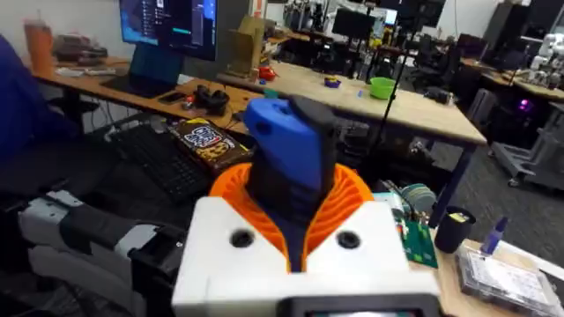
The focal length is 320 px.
[request] please estimate depth for the spot at <40, 120>
[reply] 5.3 feet
[request] Tell me the distance from the viewpoint to the spot at <106, 153>.
[reply] 5.8 feet
[request] Find the distance between the spot at <303, 17> and the camera.
[reply] 14.2 feet
[request] Determine the distance from the spot at <55, 210> to the spot at <106, 153>.
[reply] 4.9 feet
[request] Is the spot at <55, 210> or is the spot at <184, 148> the farther one from the camera?
[reply] the spot at <184, 148>
